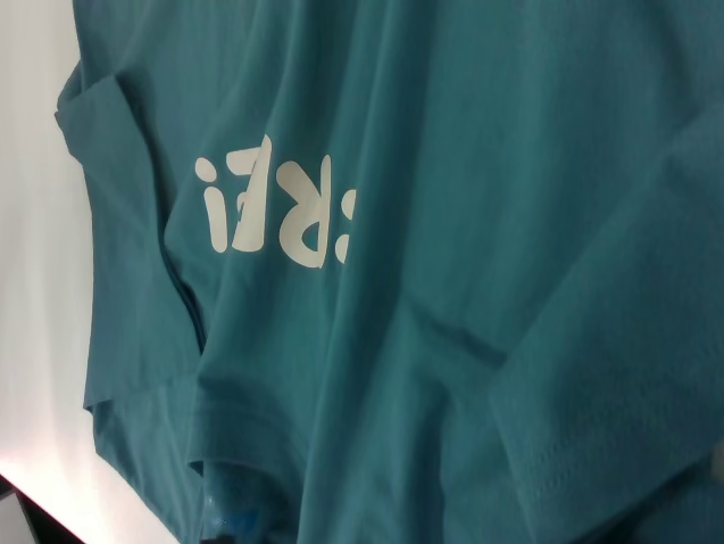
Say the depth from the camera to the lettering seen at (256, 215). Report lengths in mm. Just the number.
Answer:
314
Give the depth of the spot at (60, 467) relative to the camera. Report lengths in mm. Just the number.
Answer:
628
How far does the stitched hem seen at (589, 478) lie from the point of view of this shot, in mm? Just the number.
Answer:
201
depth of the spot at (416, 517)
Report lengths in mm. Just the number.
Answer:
257
